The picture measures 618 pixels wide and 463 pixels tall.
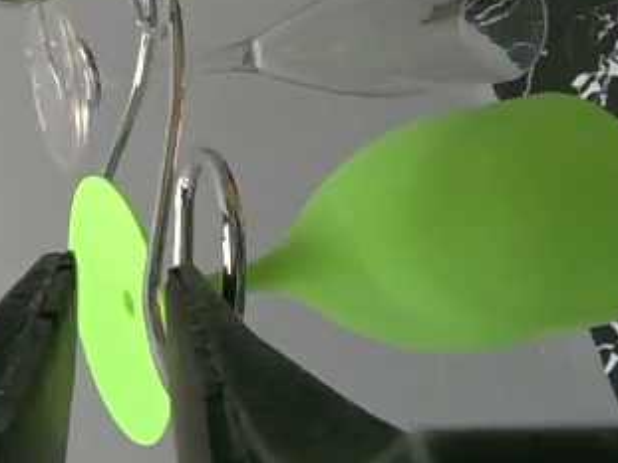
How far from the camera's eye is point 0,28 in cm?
58.4

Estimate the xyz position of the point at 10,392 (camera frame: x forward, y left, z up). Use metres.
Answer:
(0.084, 0.030, -0.016)

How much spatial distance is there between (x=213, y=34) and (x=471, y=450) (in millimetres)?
625

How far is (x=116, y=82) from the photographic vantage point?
0.595 m

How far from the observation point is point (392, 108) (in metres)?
0.655

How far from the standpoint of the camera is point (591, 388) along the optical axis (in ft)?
1.956

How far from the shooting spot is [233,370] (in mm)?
94

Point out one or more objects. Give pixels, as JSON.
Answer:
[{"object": "green wine glass", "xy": [475, 223]}]

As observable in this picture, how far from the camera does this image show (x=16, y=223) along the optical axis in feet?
1.759

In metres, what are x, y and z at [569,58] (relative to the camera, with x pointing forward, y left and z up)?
(0.582, -0.161, 0.111)

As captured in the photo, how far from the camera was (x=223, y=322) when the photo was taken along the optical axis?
11.0 cm

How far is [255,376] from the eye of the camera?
0.093 metres
